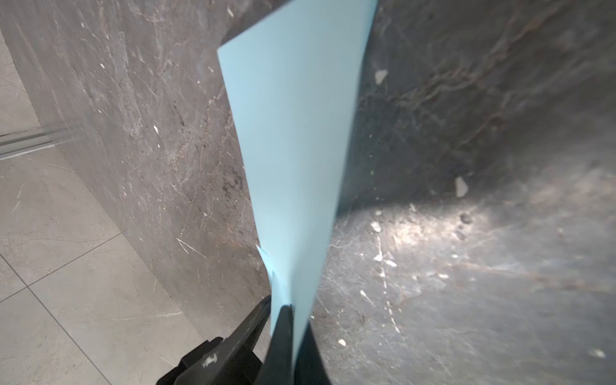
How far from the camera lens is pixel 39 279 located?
0.480 m

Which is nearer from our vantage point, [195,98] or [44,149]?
[195,98]

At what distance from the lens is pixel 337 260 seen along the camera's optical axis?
0.417ft

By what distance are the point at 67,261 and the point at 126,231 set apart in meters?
0.188

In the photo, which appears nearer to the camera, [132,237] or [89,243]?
[132,237]

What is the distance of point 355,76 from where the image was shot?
0.077 meters

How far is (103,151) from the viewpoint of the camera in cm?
29.4

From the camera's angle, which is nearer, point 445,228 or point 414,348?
point 445,228

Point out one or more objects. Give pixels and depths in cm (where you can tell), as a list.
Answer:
- paper (293,133)
- floor (467,266): 8.6 cm

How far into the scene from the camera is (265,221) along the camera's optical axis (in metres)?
0.150

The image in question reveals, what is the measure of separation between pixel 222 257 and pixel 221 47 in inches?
7.06

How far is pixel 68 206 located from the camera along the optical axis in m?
0.542

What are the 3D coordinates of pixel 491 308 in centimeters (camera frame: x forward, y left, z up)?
(8.7, -8.0, -4.4)

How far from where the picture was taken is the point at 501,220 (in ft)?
0.236

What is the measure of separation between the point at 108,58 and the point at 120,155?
0.123 meters

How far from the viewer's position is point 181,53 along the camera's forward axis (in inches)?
4.80

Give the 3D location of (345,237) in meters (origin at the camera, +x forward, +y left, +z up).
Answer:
(0.115, -0.027, -0.022)

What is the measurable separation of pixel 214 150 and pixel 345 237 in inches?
3.95
